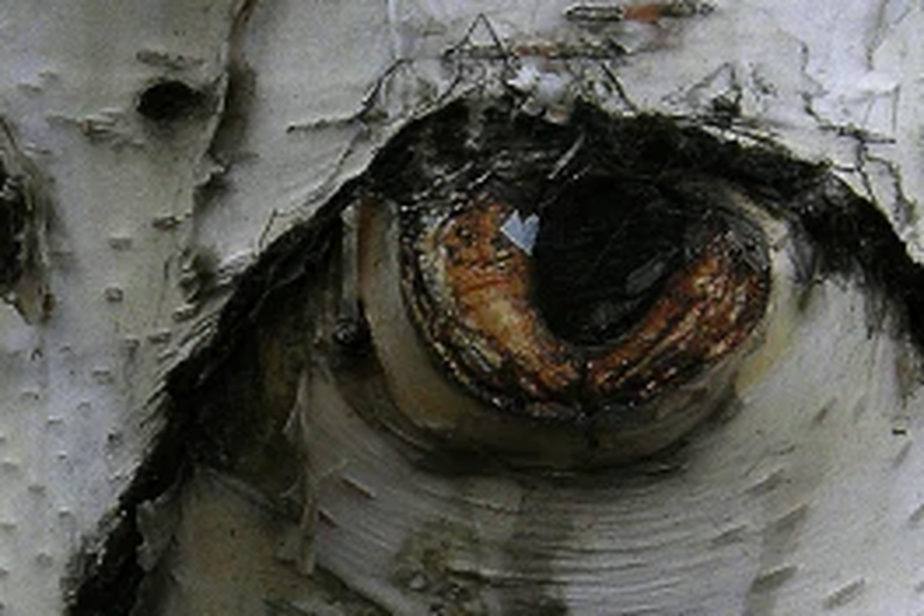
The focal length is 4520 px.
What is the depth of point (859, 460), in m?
1.042
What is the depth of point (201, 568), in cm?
106.2
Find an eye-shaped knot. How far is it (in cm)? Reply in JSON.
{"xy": [565, 309], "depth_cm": 98.2}
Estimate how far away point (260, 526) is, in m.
1.048
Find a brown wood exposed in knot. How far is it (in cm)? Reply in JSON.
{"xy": [575, 365], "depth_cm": 98.5}
